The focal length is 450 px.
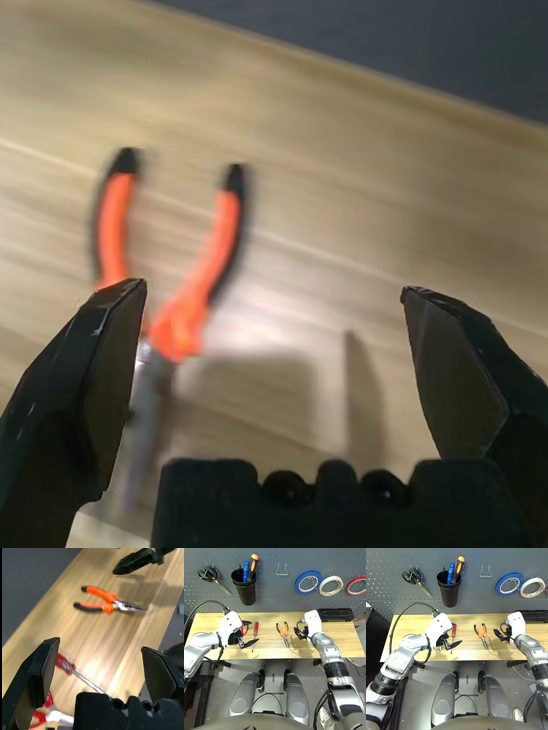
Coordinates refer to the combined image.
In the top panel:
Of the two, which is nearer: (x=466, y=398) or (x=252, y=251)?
(x=466, y=398)

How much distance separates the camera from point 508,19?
0.190 m

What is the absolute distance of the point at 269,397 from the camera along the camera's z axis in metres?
0.196

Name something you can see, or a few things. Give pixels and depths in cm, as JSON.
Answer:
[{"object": "pliers", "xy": [183, 324], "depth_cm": 19.5}]

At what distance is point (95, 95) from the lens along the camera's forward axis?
23.0 cm

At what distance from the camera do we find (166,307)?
0.201m

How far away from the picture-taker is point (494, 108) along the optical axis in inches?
9.35

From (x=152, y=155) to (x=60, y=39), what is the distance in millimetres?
90

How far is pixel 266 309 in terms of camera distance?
8.13 inches

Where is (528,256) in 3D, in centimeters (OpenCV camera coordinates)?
(11.7, -0.8, 21.9)

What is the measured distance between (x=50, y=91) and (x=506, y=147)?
0.770ft

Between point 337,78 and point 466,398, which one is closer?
point 466,398

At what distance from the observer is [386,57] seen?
22.7 centimetres

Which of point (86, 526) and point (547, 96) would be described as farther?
point (547, 96)

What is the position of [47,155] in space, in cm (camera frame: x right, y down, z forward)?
(-11.4, -6.0, 22.0)

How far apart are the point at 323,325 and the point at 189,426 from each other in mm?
73

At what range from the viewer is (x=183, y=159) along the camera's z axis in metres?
0.223

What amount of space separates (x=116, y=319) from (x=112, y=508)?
0.119m
